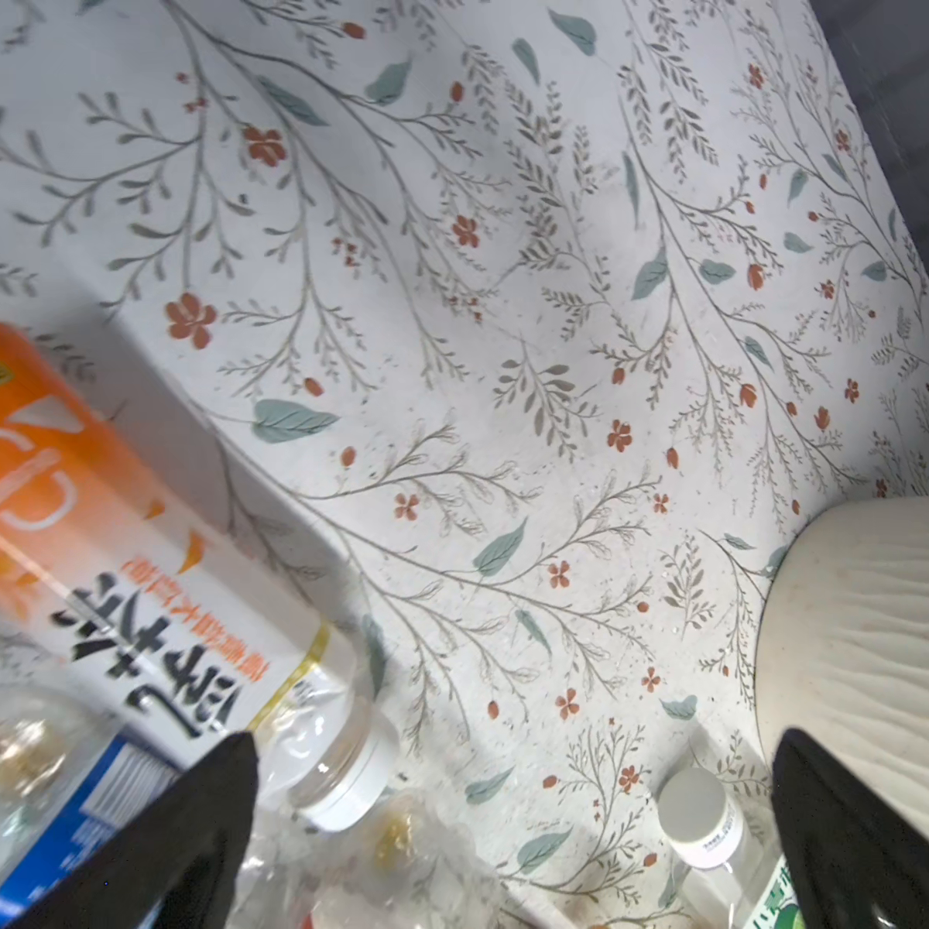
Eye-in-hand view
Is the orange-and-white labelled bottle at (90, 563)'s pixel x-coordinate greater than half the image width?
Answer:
no
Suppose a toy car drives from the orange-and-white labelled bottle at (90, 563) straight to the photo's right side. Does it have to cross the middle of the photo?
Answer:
yes
